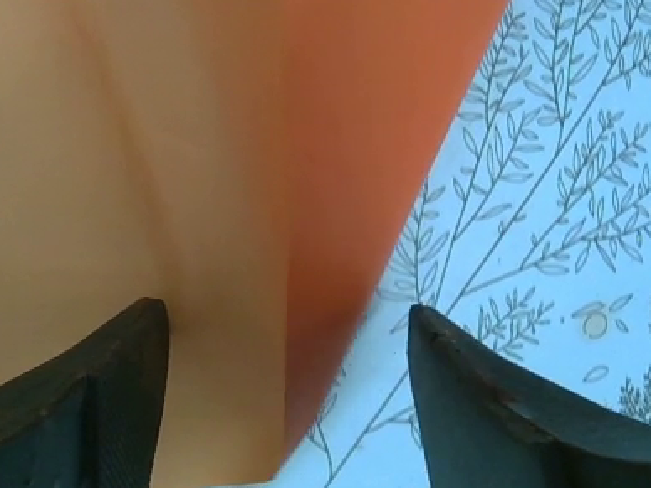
the spot at pixel x=207, y=468 camera distance: 16.0 cm
distance from the spot at pixel x=57, y=222 to the spot at pixel x=502, y=470: 10.6 cm
estimated depth of the spot at pixel x=131, y=56: 14.2 cm
the spot at pixel x=532, y=398 z distance from camera: 9.2 cm
the spot at pixel x=131, y=56–the spot at pixel x=532, y=398 distance: 10.7 cm
the spot at pixel x=57, y=222 camera range: 14.2 cm
estimated depth of the spot at pixel x=450, y=160: 16.7 cm
